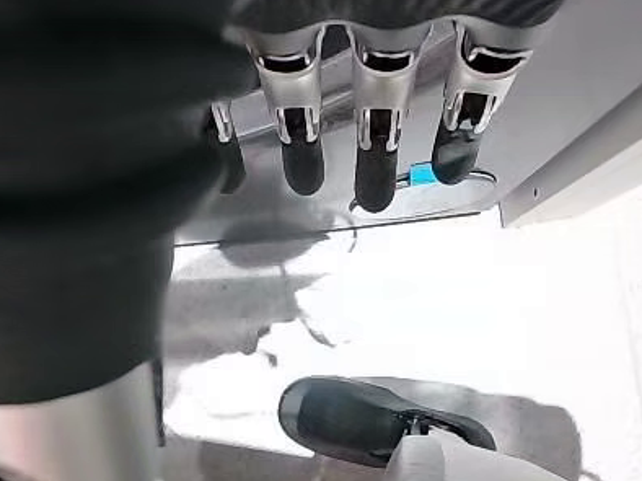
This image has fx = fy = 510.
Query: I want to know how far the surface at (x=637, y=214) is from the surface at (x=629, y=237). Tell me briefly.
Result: 2.4 centimetres
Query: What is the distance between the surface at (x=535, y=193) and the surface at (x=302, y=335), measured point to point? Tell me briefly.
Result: The distance is about 25.5 centimetres.
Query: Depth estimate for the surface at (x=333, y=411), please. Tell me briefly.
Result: Estimated at 47.4 centimetres.
